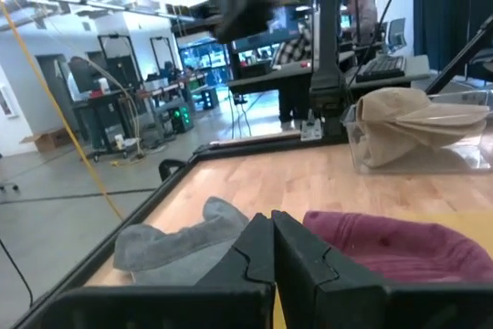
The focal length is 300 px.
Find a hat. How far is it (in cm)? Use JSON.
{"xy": [403, 122], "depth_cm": 46.9}
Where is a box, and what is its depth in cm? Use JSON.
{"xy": [470, 155], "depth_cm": 50.2}
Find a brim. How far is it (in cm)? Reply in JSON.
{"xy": [186, 270], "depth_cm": 32.6}
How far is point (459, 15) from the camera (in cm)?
341.2
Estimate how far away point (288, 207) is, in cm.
49.0
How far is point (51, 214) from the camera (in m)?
2.844
